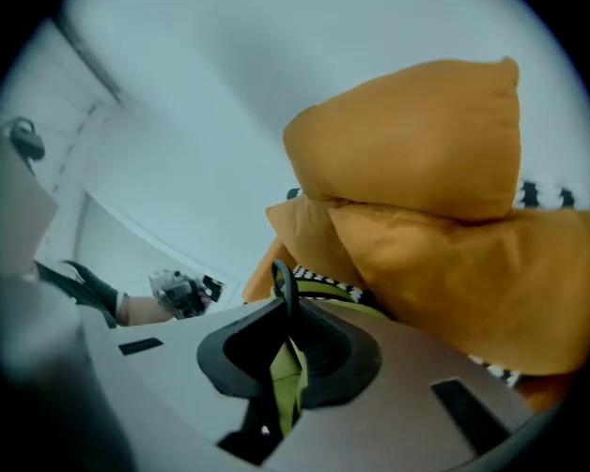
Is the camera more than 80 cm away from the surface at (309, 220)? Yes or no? No
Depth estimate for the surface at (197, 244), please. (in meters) 1.197 m
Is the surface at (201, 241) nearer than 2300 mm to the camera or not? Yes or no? Yes
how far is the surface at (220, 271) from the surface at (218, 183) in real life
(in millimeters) 878 mm
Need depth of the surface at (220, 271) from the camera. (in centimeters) 135.9 cm
